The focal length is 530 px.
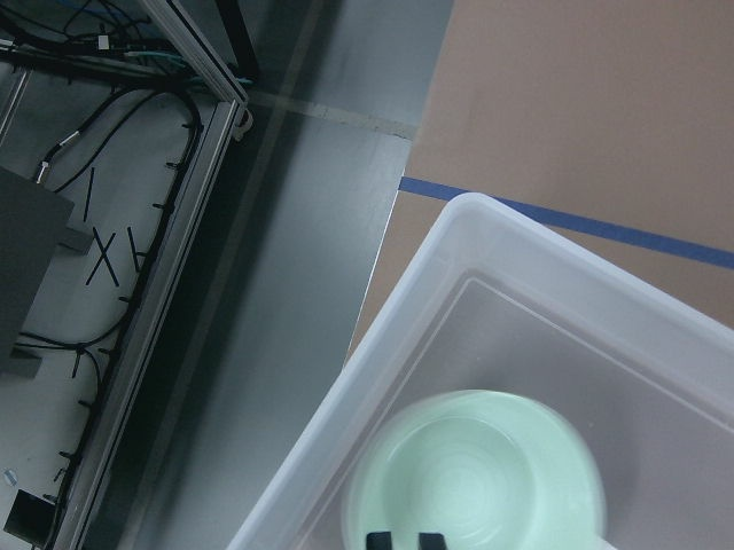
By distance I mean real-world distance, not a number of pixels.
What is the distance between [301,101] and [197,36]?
27.3cm

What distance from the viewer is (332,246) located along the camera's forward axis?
3.714 feet

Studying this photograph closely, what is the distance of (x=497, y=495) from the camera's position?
1.003ft

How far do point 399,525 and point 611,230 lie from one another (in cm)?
21.7

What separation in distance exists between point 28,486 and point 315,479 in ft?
3.712

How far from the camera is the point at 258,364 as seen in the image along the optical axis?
1.111m

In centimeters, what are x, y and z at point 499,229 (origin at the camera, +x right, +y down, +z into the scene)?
(6.4, -2.4, 25.9)

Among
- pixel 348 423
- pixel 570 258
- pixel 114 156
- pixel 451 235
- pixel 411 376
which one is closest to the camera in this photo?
pixel 570 258

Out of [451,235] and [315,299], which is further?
[315,299]

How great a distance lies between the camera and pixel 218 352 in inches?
44.62

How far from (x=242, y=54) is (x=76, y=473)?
0.965 meters

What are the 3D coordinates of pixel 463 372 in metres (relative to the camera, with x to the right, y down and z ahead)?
(0.058, 0.057, 0.322)

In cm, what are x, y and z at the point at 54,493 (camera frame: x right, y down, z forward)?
(-65.9, 45.4, 111.8)

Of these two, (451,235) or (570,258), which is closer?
(570,258)

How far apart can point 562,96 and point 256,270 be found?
35.13 inches

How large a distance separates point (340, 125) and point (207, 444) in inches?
29.05

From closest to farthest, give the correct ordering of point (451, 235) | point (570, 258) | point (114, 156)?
point (570, 258) → point (451, 235) → point (114, 156)

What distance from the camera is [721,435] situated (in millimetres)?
292

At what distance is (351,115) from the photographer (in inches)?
46.61

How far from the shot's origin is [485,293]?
0.330 m

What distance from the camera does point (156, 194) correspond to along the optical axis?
120.3 cm

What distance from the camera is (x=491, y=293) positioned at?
1.080ft

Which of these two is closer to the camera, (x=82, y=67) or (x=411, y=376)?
(x=411, y=376)
